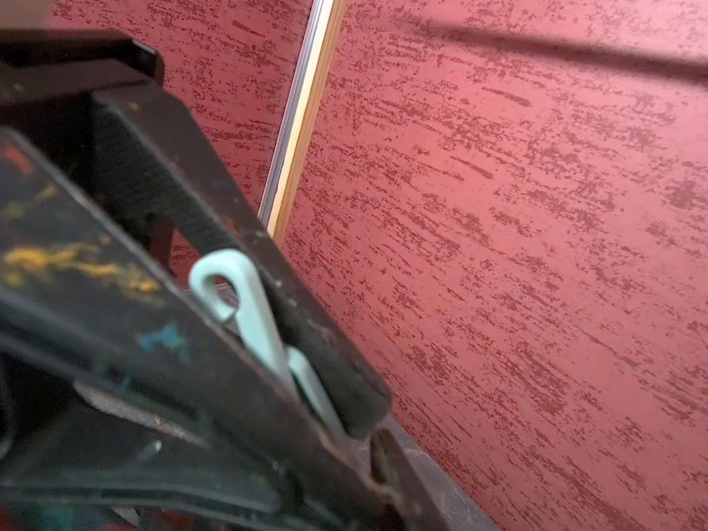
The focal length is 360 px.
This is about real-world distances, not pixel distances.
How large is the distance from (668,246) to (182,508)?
473 millimetres

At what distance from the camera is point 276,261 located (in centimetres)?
6.8

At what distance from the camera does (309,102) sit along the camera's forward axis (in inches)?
15.03

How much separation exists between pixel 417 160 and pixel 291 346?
0.516 meters

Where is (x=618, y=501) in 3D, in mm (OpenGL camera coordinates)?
(287, -242, -445)

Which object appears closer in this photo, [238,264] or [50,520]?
[238,264]

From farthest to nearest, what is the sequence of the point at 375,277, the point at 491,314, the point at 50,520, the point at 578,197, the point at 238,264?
the point at 375,277 > the point at 491,314 > the point at 578,197 > the point at 50,520 > the point at 238,264

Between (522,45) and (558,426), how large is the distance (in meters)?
0.428

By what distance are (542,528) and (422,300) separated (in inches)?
11.84

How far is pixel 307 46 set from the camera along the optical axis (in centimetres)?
62.1

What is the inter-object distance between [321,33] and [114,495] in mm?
393

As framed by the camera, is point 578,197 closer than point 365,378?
No

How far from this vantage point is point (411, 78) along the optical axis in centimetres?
53.8

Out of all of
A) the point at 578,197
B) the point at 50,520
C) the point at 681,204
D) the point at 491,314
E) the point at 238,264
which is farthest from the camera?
the point at 491,314

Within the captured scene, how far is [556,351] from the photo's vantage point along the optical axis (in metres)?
0.463

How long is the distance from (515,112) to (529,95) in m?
0.022

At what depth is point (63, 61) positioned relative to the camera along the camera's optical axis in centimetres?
6.7

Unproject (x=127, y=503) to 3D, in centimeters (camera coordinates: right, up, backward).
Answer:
(-4.1, -4.0, -6.1)

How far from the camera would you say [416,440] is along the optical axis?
23.92 inches

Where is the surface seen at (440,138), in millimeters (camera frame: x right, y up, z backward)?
(120, 170, -521)

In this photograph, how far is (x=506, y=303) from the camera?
1.618 feet

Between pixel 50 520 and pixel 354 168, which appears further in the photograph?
pixel 354 168

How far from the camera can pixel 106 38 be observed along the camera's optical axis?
0.254 feet
